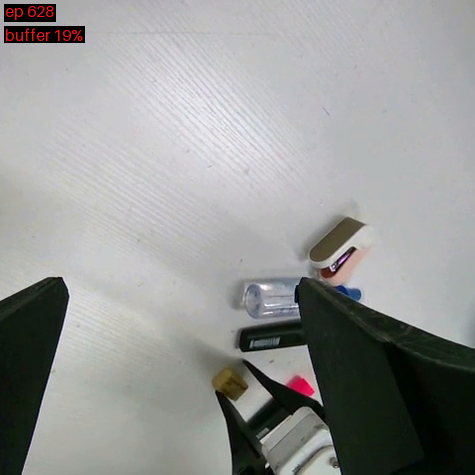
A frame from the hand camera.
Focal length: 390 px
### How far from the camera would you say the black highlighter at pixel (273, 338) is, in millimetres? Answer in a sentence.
The camera is separated from the black highlighter at pixel (273, 338) by 380 millimeters.

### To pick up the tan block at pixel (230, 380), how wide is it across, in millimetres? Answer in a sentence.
The tan block at pixel (230, 380) has a width of 32 millimeters.

